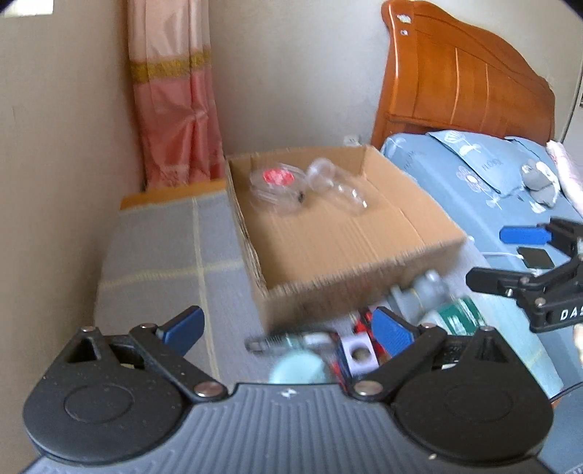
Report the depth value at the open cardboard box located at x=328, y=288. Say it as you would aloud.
twenty-three centimetres

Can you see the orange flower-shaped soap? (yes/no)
no

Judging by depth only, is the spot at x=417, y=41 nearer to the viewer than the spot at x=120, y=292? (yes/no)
no

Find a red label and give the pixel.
x=277, y=182

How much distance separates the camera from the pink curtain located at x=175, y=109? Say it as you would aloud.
sixty centimetres

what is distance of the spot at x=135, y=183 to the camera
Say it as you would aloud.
sixty-three centimetres

